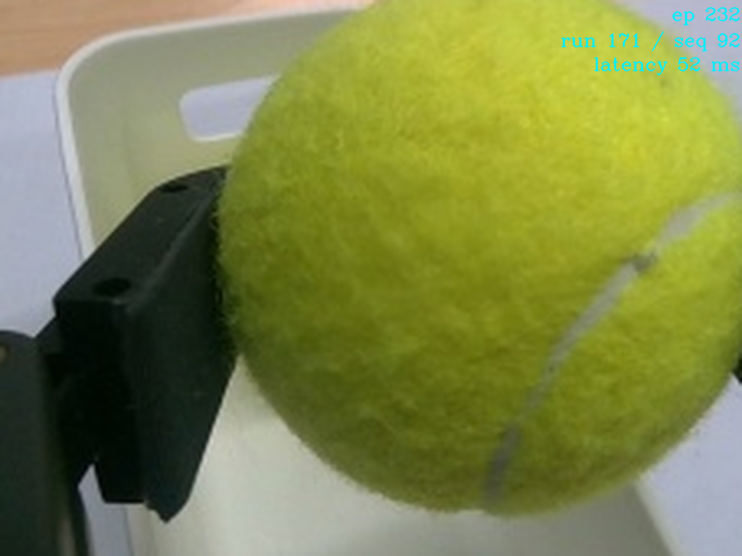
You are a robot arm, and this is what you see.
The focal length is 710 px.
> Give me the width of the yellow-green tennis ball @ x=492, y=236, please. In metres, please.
0.053 m, roughly.
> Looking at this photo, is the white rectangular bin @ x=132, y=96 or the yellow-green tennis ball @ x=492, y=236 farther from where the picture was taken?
The white rectangular bin is further.
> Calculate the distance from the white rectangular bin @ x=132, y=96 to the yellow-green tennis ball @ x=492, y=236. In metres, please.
Around 0.183 m, point to point.
